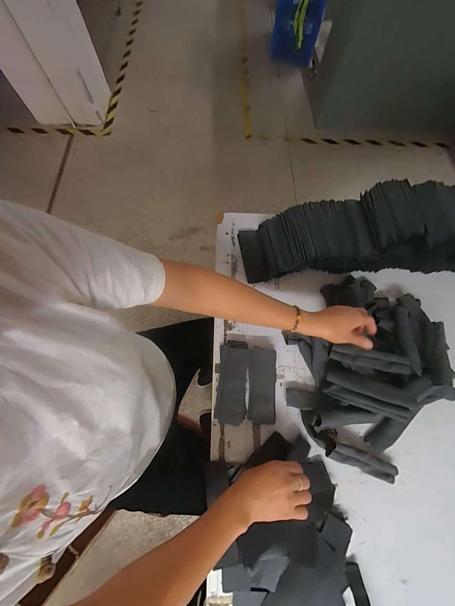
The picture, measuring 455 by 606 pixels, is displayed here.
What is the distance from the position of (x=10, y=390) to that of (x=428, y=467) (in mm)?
704

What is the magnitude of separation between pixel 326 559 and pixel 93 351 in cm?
52.7

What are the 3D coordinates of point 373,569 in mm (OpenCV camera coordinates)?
(262, 478, 397)

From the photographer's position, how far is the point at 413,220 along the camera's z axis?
1.482 ft

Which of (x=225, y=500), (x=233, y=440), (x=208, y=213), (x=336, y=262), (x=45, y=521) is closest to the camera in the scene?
(x=45, y=521)

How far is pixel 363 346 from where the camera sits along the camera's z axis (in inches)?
16.90

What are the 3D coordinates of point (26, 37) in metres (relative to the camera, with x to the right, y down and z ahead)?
(-1.215, -1.608, 1.342)

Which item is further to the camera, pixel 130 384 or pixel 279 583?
pixel 279 583

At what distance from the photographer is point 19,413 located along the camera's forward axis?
0.188m

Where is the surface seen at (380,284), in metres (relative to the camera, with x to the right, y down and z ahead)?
(0.408, -0.050, 0.590)

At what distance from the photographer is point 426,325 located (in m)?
0.501

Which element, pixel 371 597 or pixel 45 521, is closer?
pixel 45 521

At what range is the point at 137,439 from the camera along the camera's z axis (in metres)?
0.354

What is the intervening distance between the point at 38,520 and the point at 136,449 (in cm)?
15.4

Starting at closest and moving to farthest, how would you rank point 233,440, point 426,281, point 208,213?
point 233,440, point 426,281, point 208,213

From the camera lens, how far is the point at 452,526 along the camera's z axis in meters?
0.428

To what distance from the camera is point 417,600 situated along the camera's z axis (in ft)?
1.282

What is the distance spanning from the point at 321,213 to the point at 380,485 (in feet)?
1.928

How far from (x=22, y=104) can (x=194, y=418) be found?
2561 millimetres

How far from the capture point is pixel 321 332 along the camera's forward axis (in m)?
0.405

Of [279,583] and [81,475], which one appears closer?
[81,475]

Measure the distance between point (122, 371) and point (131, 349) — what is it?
0.038 m

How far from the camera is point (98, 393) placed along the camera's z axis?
0.243 meters
